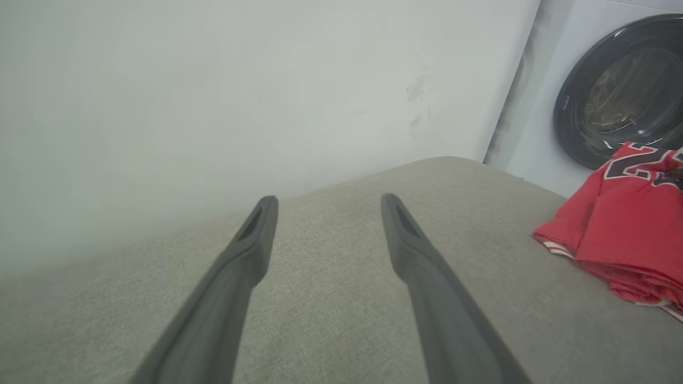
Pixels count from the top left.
Please compute the straight-line distance between the plain pale wall at (213, 80) and pixel (402, 212).
[A] 0.209 m
[B] 0.423 m
[C] 0.857 m
-> [B] 0.423 m
Tell me the distance between the white washing machine at (613, 90) and the garment at (624, 234).
[A] 0.933 m
[B] 0.610 m
-> [A] 0.933 m
For this photo, is the plain pale wall at (213, 80) or the white washing machine at (613, 90) closer to the camera?
[A] the plain pale wall
[B] the white washing machine
-> [A] the plain pale wall
I want to know how far pixel (172, 171) is from pixel (193, 253).
[A] 0.134 m
[B] 0.218 m
-> [B] 0.218 m
I'd like the distance from the camera to the garment at (624, 234).
[A] 0.119 m
[B] 0.257 m
[C] 0.175 m
[D] 0.378 m
-> [B] 0.257 m
What's the distance to pixel (193, 253) from the camera position?
[A] 0.163 m
[B] 0.778 m
[C] 0.462 m
[D] 0.274 m
-> [D] 0.274 m
Need the farther of pixel (424, 88) and pixel (172, 171) from the camera.
[A] pixel (424, 88)
[B] pixel (172, 171)
-> [A] pixel (424, 88)
